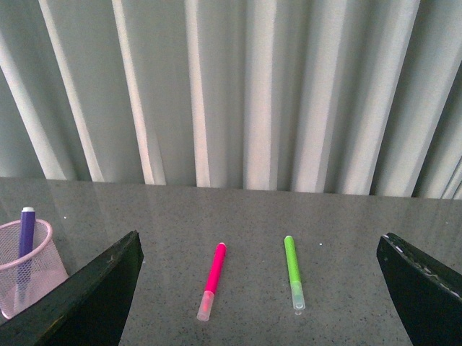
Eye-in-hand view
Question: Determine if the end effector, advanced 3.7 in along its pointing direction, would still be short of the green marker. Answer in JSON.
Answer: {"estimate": true}

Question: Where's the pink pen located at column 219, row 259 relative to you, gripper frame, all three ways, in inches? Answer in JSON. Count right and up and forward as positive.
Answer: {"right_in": -1.1, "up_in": -10.3, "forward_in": 9.6}

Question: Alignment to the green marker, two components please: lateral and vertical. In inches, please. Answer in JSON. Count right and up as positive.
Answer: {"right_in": 3.3, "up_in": -10.3}

